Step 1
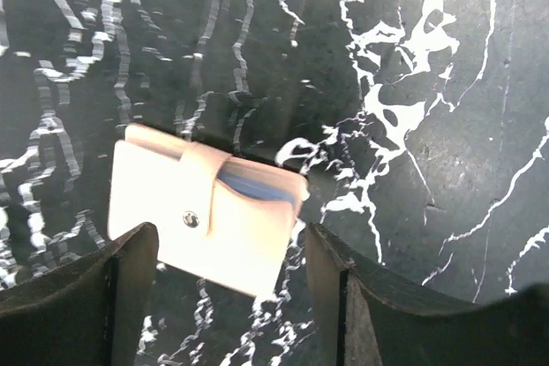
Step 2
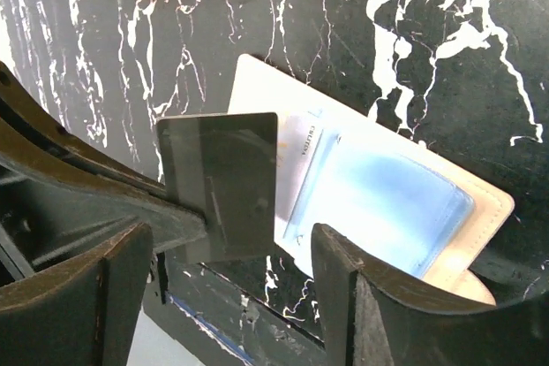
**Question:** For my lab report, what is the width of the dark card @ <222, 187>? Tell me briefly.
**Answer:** 0.052 m

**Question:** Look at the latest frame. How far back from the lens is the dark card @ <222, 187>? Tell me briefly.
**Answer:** Looks like 0.183 m.

